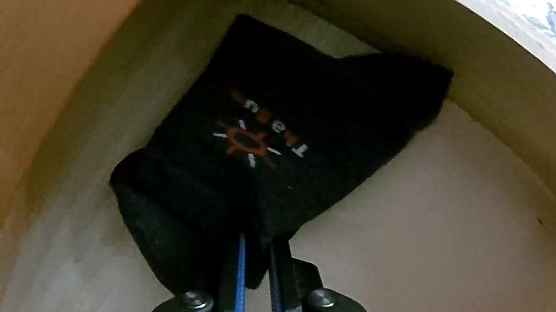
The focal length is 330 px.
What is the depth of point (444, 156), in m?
0.124
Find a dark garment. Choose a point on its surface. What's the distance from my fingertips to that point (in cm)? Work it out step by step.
Where the fingertips would meet: at (250, 236), depth: about 13.1 cm
Dark garment: at (281, 127), depth: about 11.9 cm
Forward = object depth - fingertip depth = 11.9 - 13.1 = -1.2 cm
Right of the fingertips: about 1.1 cm
Down from the fingertips: about -4.3 cm
Total distance = sqrt(forward^2 + right^2 + down^2) = sqrt((-1.2)^2 + 1.1^2 + (-4.3)^2) = 4.6 cm
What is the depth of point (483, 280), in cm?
10.7
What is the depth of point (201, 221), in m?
0.123
